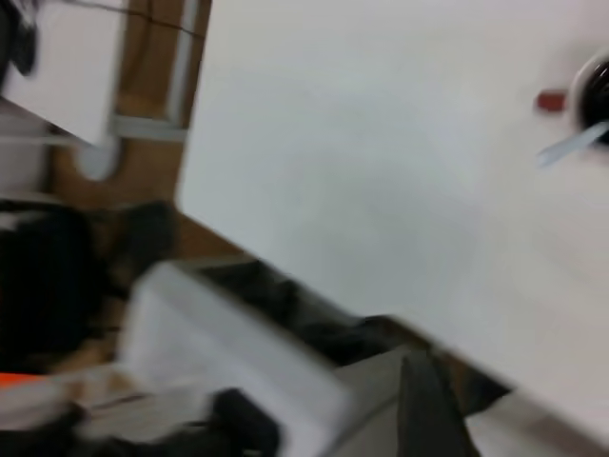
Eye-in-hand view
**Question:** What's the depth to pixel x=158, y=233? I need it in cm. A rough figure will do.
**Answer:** Approx. 230 cm.

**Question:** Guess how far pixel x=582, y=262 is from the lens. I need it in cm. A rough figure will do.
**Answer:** Approx. 55 cm.

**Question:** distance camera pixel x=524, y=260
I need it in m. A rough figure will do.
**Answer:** Approx. 0.58 m.

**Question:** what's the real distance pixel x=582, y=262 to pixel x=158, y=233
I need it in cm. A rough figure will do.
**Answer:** Approx. 194 cm.

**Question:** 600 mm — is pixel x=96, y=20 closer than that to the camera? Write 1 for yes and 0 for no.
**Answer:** 0

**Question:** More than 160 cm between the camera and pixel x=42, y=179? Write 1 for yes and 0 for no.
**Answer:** 1

